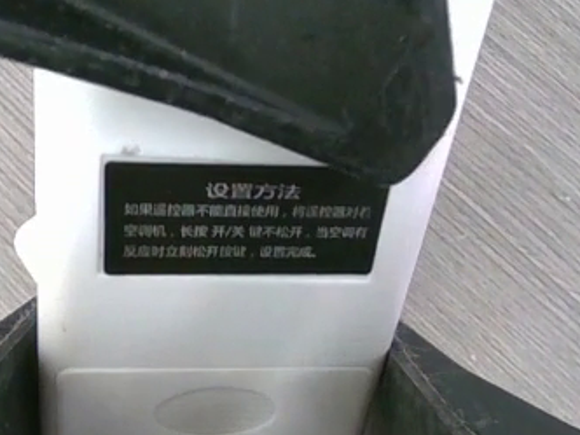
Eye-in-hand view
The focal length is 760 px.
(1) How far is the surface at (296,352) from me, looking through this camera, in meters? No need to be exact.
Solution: 0.10 m
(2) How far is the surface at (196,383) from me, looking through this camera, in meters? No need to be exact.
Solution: 0.10 m
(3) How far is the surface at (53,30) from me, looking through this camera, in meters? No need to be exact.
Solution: 0.06 m
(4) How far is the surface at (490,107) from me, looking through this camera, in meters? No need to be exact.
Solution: 0.35 m
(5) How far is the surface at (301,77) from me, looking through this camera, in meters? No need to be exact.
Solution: 0.08 m
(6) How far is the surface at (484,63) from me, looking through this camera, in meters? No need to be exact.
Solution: 0.36 m
